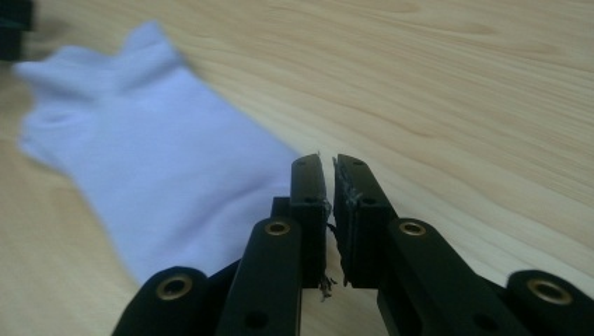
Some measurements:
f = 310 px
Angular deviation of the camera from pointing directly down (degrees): 29
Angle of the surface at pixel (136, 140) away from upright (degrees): 90
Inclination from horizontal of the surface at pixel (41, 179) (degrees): 0
